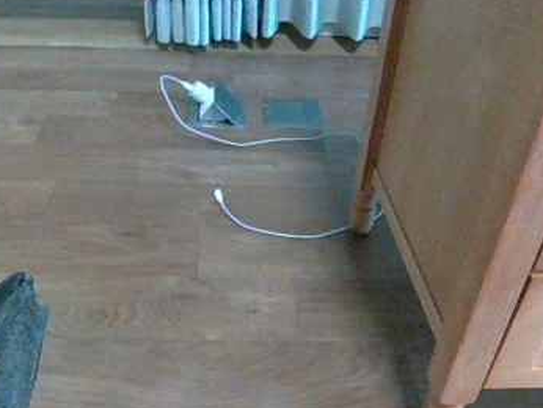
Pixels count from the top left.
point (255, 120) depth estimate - 127.7 centimeters.
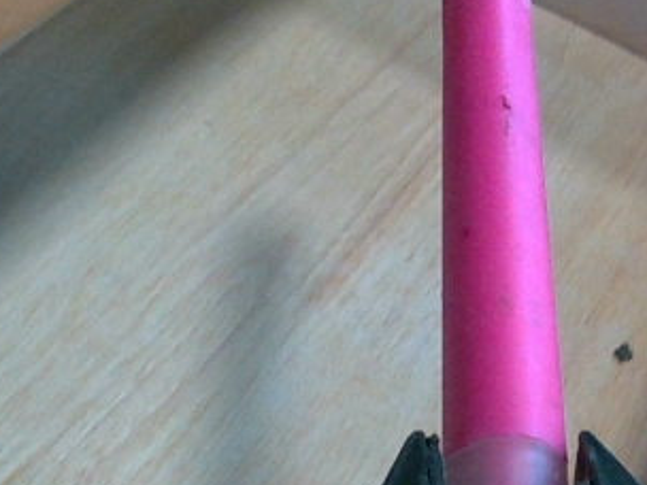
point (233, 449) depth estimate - 22.2 centimeters.
